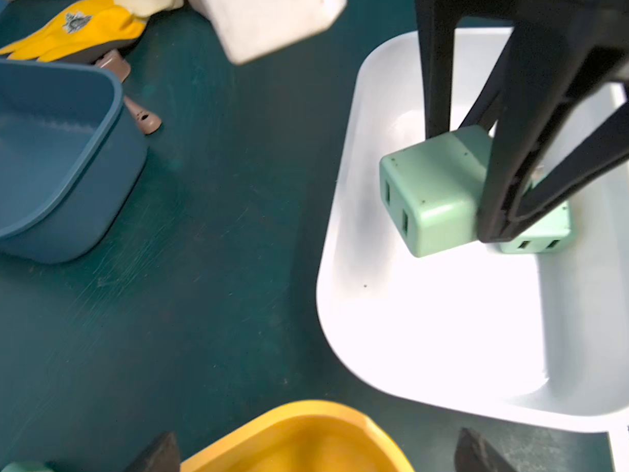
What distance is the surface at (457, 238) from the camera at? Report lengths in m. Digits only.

0.138

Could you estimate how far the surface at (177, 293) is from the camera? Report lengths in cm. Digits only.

25.7

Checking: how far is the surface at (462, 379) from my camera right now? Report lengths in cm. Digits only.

20.4

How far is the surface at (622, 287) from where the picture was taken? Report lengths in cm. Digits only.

17.3

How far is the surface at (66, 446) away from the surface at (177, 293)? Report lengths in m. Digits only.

0.109

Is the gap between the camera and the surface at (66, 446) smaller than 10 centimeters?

no

